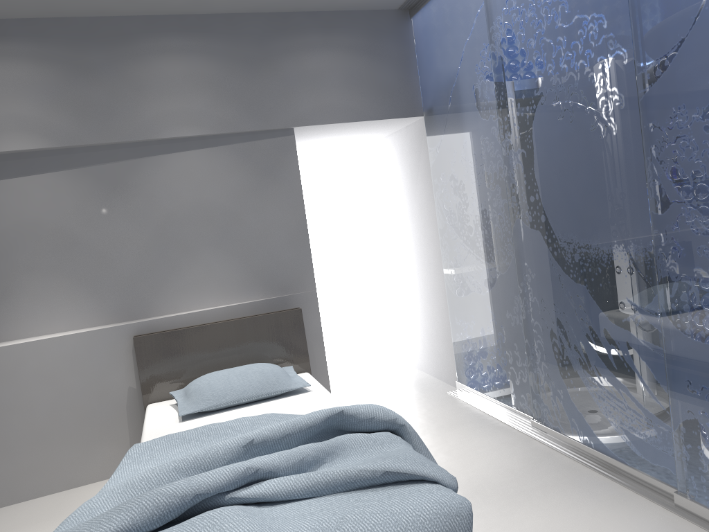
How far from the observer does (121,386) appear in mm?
3703

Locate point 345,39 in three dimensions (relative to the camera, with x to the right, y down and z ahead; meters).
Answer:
(-0.06, -1.54, 4.17)

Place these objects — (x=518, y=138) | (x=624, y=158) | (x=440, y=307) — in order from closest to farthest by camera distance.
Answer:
(x=624, y=158)
(x=518, y=138)
(x=440, y=307)

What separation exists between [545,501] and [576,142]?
1600 mm

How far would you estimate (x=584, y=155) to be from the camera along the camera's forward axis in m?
2.73

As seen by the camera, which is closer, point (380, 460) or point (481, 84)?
point (380, 460)

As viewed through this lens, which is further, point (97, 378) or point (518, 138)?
point (97, 378)

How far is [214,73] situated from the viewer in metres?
3.90

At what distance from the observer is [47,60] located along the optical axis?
11.8 ft

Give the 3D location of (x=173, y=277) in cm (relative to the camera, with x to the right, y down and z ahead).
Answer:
(-115, 7, 391)

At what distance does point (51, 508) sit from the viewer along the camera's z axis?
336cm

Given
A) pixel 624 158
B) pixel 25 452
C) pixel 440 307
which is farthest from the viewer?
pixel 440 307

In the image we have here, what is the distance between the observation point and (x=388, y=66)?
4271 millimetres

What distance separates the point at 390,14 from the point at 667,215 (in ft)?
8.78

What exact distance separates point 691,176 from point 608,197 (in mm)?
469

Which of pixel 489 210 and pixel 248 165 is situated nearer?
pixel 489 210

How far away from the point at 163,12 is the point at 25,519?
300 centimetres

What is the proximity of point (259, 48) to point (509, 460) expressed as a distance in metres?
2.92

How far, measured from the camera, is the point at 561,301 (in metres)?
3.06

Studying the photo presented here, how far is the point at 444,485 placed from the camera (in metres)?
1.99

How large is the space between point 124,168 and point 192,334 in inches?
44.0

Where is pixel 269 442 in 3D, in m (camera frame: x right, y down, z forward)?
(-0.32, 0.67, 2.32)

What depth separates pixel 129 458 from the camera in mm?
2550
